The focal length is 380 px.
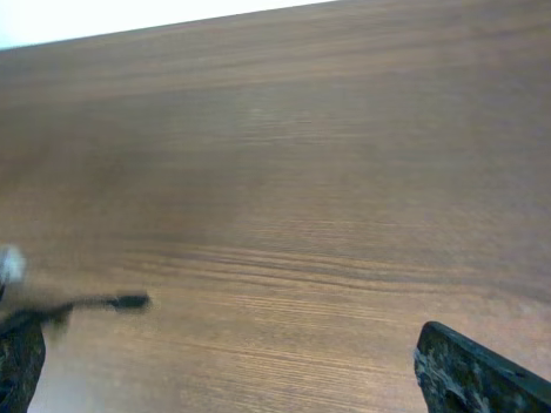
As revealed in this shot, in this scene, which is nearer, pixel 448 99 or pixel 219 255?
pixel 219 255

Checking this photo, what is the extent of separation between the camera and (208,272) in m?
0.410

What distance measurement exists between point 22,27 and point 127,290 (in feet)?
1.794

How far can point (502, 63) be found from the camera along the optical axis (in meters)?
0.466

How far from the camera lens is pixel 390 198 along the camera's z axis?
41.5 cm

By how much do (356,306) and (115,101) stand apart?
0.446 m

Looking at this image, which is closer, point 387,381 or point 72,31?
point 387,381

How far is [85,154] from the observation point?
1.700ft

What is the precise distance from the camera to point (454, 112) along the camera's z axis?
44.8cm

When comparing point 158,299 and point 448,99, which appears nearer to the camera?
point 158,299

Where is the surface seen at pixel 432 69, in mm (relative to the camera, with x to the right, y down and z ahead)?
(187, -165, 479)

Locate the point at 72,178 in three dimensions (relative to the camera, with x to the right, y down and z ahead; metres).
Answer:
(-0.283, -0.039, 0.503)

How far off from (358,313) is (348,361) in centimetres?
4.4

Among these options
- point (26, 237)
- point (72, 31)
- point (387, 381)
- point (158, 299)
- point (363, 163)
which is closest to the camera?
point (387, 381)

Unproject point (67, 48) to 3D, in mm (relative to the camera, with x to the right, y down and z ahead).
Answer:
(-369, -281, 636)

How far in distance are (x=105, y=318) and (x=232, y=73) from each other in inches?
14.27

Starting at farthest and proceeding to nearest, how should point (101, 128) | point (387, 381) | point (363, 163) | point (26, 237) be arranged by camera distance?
point (101, 128) → point (26, 237) → point (363, 163) → point (387, 381)

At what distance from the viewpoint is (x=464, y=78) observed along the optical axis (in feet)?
1.528

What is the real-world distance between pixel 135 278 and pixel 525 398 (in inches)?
16.09

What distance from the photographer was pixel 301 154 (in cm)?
45.8

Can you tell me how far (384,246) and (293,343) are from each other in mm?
131

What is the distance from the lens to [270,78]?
1.703ft

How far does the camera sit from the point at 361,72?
49.6 centimetres
